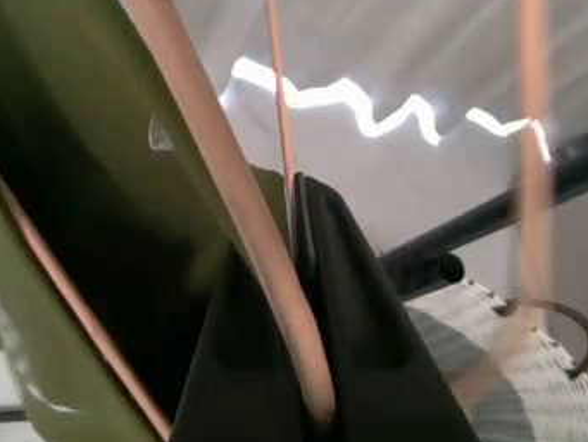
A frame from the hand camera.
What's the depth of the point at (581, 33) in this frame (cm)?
119.8 centimeters
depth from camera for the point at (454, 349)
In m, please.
0.980 meters
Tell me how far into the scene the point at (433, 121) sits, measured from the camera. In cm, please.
148.7 centimeters
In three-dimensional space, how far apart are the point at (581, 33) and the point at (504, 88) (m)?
0.222 meters
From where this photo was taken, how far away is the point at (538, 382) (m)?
0.899 meters
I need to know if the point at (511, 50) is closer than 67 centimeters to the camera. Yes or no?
no
